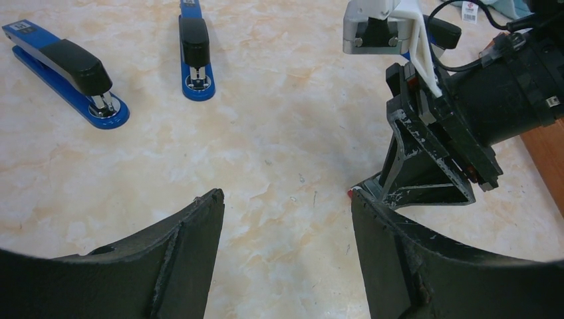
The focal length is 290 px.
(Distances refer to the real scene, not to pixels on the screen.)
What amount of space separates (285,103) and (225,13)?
0.188 meters

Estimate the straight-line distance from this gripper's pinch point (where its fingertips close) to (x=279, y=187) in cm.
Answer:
13.7

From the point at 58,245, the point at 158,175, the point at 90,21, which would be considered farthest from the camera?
the point at 90,21

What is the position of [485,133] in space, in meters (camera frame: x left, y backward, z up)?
(-0.128, -0.184, 0.017)

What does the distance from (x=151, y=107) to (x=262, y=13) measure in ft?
0.790

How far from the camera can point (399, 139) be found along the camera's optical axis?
0.665ft

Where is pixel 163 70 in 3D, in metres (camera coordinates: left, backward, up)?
(0.146, -0.340, 0.106)

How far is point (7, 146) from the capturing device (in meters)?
0.257

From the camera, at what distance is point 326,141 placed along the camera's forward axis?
12.96 inches

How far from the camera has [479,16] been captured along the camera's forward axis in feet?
1.887

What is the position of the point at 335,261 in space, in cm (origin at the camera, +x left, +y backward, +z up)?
(-4.4, -25.8, -9.2)

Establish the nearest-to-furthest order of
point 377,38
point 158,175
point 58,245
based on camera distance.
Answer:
point 377,38, point 58,245, point 158,175

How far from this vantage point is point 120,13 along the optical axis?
0.379 m

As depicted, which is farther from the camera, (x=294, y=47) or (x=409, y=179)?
(x=294, y=47)

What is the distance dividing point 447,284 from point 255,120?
11.12 inches

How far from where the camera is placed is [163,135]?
292mm

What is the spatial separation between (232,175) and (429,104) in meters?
0.185

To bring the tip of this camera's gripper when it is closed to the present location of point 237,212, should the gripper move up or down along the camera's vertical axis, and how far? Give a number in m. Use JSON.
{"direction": "down", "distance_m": 0.030}

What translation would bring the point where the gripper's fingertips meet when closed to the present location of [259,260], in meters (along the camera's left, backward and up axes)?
(0.024, -0.096, -0.067)

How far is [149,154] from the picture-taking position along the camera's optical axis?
0.279 m

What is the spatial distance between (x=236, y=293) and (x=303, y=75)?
274 mm

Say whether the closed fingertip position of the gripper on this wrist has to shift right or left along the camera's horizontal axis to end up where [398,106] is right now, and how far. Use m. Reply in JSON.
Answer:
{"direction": "right", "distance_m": 0.072}

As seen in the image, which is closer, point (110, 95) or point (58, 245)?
point (58, 245)

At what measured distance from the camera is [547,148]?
362mm

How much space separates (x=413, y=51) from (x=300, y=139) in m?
0.170

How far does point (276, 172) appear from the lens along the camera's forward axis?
0.968 feet
